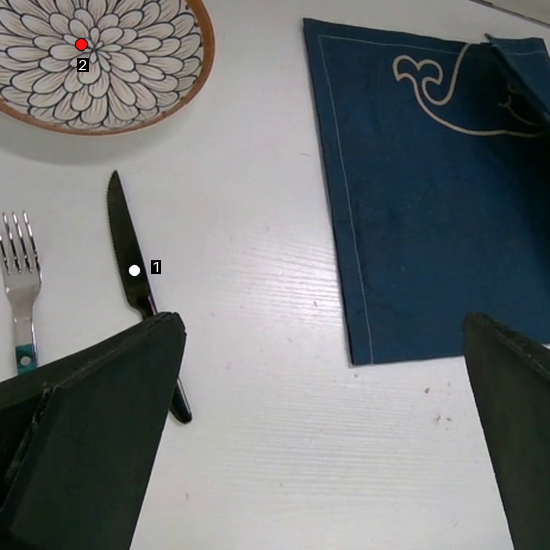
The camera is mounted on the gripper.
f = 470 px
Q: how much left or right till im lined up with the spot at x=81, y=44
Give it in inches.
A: left 8.7
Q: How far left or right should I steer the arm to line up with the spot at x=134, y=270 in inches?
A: left 6.2
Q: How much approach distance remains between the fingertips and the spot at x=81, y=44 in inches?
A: 13.0
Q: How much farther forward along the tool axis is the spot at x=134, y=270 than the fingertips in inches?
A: 6.1
